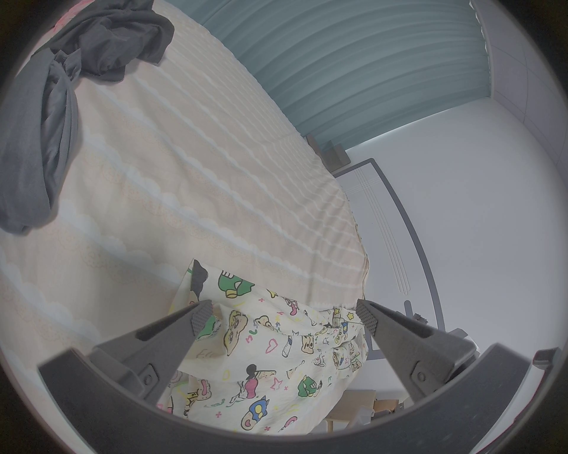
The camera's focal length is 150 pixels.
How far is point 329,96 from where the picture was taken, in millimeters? Around 1031 millimeters.
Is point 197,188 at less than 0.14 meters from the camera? no
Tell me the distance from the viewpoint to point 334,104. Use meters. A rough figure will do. About 1.09 meters from the camera.
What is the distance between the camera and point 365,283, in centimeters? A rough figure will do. Close to 68 centimeters.
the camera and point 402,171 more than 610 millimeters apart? yes
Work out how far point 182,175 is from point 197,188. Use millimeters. 27 millimeters or so.
